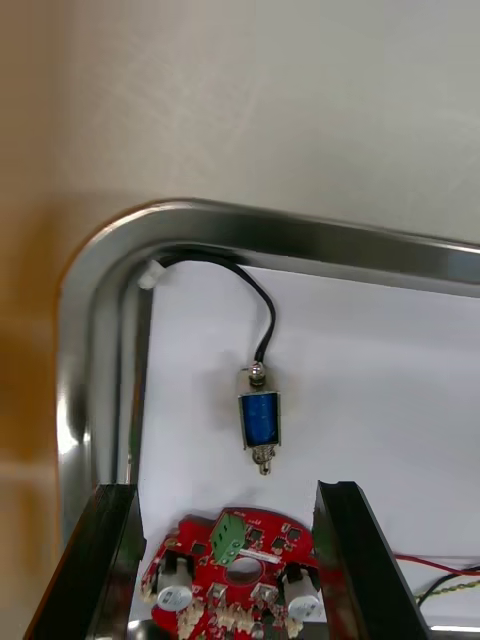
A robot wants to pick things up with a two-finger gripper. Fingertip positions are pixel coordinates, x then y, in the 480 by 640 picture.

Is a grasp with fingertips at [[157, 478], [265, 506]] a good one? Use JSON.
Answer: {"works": false, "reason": "misses"}

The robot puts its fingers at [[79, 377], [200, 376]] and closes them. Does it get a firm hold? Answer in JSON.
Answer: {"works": false, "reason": "misses"}

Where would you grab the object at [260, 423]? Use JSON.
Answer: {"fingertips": [[212, 421], [304, 409]]}

